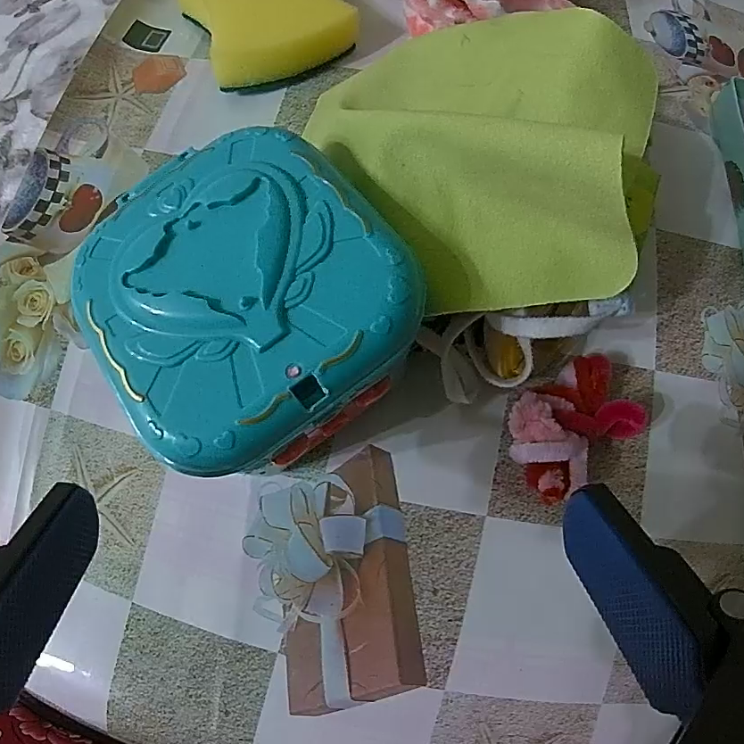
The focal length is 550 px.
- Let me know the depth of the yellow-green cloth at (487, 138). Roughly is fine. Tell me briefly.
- From the lens, the yellow-green cloth at (487, 138) is about 13cm away.
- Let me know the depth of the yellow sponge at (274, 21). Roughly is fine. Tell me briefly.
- From the lens, the yellow sponge at (274, 21) is about 24cm away.
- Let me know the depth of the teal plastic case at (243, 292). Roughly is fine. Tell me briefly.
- From the lens, the teal plastic case at (243, 292) is about 13cm away.
